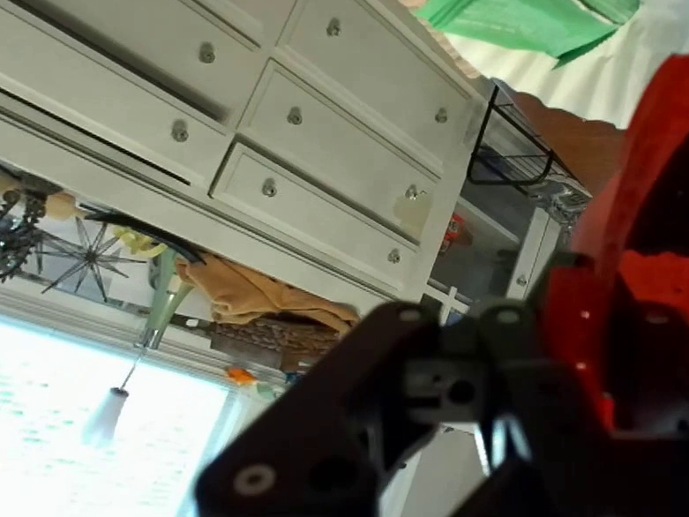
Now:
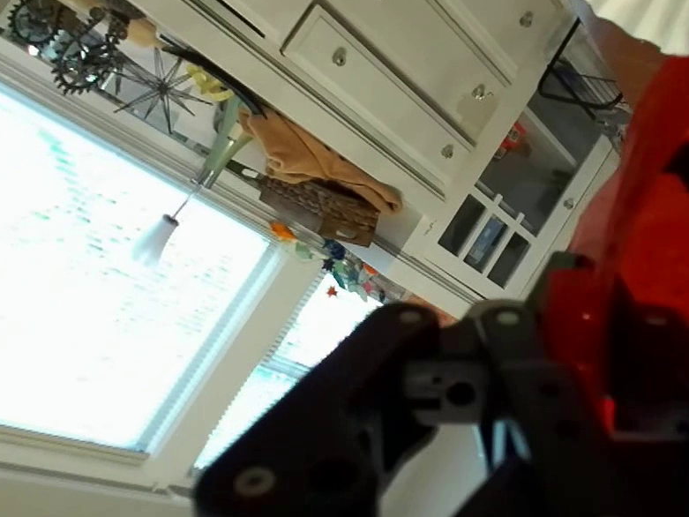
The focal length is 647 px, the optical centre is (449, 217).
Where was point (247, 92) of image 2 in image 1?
[181, 242]
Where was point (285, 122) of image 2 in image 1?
[225, 263]
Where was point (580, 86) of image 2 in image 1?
[506, 167]
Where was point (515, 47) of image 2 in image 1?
[436, 143]
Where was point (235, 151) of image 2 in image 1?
[177, 304]
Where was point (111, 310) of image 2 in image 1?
[65, 507]
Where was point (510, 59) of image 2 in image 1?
[434, 155]
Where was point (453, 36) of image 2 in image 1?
[375, 145]
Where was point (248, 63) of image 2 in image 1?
[177, 213]
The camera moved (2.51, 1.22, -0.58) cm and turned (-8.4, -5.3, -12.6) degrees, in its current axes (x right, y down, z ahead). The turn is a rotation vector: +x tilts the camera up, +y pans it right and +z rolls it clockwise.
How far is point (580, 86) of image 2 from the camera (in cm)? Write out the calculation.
Same point in image 1: (506, 167)
Lens distortion: small
Corrected for the turn = (506, 167) rotated by (8.4, 5.3, 12.6) degrees = (589, 90)
Parallax in x = 589 - 580 = 9 px, too small to triangulate
Depth ~ 215.6 cm
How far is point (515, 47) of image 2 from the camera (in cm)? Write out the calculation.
Same point in image 1: (436, 143)
Lens distortion: small
Corrected for the turn = (436, 143) rotated by (8.4, 5.3, 12.6) degrees = (524, 50)
Parallax in x = 524 - 515 = 9 px, too small to triangulate
Depth ~ 202.4 cm
